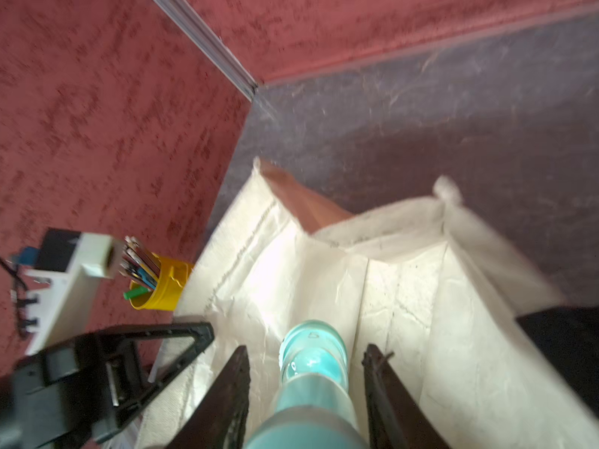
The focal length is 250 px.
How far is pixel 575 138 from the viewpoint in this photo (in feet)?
0.900

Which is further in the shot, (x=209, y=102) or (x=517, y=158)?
(x=209, y=102)

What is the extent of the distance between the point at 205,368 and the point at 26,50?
1.778ft

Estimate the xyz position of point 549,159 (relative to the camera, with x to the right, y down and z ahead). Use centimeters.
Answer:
(28.5, -6.9, 28.2)

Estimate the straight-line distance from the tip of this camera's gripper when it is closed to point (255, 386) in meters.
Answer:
0.162

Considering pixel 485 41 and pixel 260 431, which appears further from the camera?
pixel 485 41

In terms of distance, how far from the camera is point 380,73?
1.491ft

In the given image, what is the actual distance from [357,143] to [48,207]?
0.547m

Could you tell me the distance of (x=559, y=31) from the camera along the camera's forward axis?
31.4cm

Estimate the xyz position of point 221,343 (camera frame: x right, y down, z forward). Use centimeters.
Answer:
(-7.2, 10.1, 23.3)

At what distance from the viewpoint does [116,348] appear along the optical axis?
0.629 feet

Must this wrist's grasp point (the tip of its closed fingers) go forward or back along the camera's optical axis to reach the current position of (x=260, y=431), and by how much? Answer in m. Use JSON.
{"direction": "back", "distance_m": 0.026}

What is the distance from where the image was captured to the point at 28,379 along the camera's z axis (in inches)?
6.21

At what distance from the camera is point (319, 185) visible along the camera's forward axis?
1.488 ft

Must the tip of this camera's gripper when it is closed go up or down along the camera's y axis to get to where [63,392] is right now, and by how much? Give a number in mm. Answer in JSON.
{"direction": "down", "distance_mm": 51}

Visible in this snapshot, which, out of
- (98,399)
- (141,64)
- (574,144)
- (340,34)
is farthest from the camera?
(141,64)

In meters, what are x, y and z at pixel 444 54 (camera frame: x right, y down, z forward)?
(0.230, -0.253, 0.394)

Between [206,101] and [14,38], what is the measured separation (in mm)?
325

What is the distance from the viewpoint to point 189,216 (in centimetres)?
64.5

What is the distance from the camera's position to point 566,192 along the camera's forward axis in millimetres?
266

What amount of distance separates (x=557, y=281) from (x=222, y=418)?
13.15 inches

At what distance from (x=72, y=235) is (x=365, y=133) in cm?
40.6

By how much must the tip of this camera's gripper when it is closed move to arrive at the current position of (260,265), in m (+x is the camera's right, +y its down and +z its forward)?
(-0.036, -0.016, 0.126)

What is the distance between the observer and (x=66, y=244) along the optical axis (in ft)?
0.668

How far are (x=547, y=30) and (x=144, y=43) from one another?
68.7 cm

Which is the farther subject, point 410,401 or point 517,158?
point 517,158

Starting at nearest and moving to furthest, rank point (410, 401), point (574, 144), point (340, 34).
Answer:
point (410, 401) → point (574, 144) → point (340, 34)
